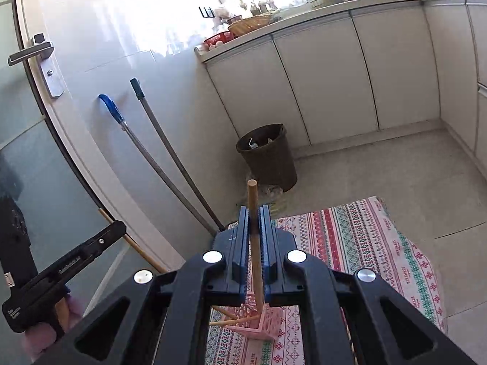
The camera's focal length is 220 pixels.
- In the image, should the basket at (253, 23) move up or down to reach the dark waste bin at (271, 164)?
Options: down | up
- down
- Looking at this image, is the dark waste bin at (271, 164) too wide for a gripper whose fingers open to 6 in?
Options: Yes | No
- Yes
